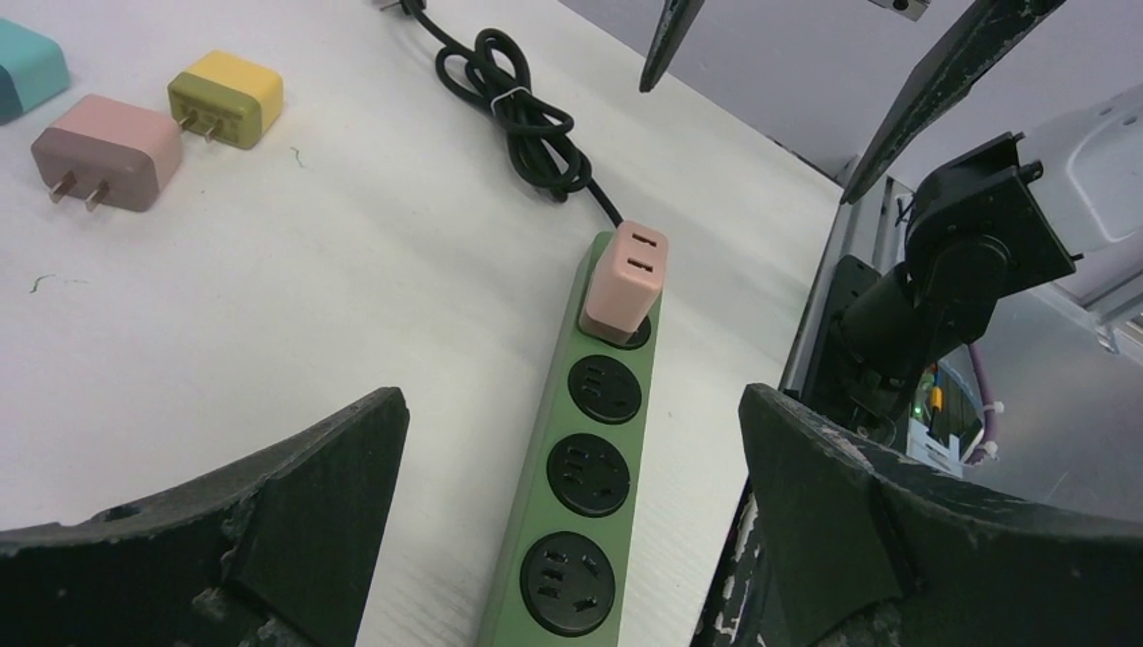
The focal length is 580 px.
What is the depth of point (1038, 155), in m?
0.286
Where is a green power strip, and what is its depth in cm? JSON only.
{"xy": [553, 607], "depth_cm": 20.5}
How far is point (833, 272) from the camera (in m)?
0.454
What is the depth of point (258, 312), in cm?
26.4
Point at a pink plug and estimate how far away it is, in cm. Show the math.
Location: (628, 275)
Opposite edges: (603, 340), (648, 228)
Apparent size = sqrt((648 - 603)**2 + (340 - 228)**2) = 121 px
Real size ~ 5.8 cm
Distance from the camera = focal length * real size / apparent size = 580 * 5.8 / 121 = 27.8 cm
